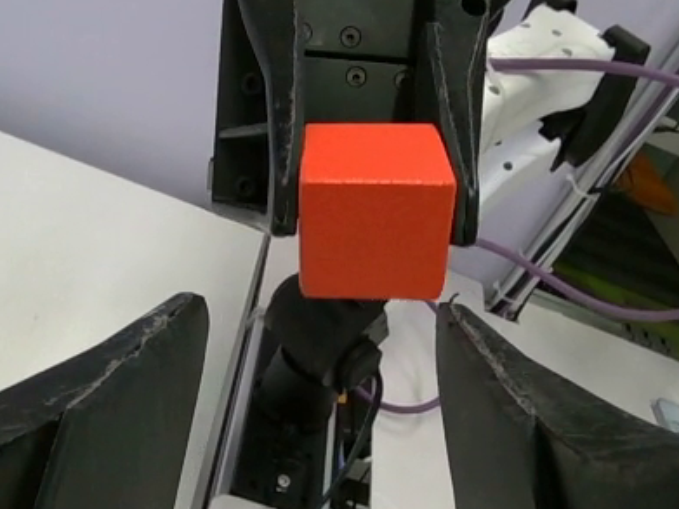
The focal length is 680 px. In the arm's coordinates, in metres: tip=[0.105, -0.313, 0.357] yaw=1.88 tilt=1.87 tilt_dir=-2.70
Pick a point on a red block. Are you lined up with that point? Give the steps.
Red block: pixel (375, 197)
Where the gripper would land if lowered vertically: (316, 315)
Offset right in the picture ≈ 0.000 m
Offset up in the picture ≈ -0.004 m
Picture right, in the arm's axes = (cos(yaw), sin(yaw)) = (cos(1.88), sin(1.88)) = (-0.304, 0.953)
Picture up, in the arm's axes = (-sin(yaw), cos(yaw)) = (-0.953, -0.304)
Move = offset right * picture right + offset up * picture up = 0.000 * (-0.304, 0.953) + (-0.004) * (-0.953, -0.304) = (0.004, 0.001) m
Goal = tip + move = (0.105, -0.313) + (0.004, 0.001) = (0.109, -0.312) m
Distance to move = sqrt(0.004^2 + 0.001^2) = 0.004 m
Lined up (within 0.02 m)? 0.004 < 0.02, so yes
